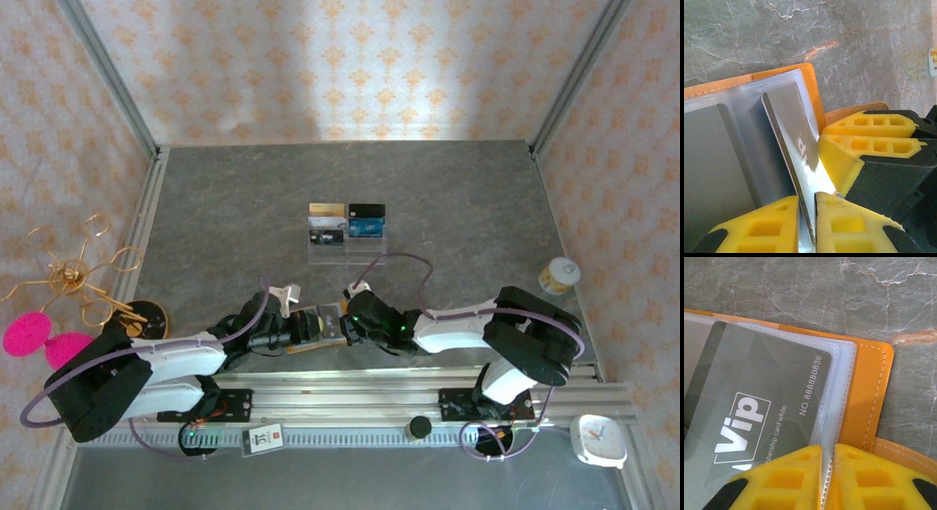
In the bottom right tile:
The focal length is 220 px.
### How far is it, along the gripper's heading, from the fingertips to the orange card holder at pixel [869, 386]? In centimeters, please.
1.4 cm

### From the wrist cam's point of view, where is the orange card holder at pixel [869, 386] relative to the gripper's aim, horizontally and vertically? In centimeters, please.
1.7 cm to the right, 2.6 cm up

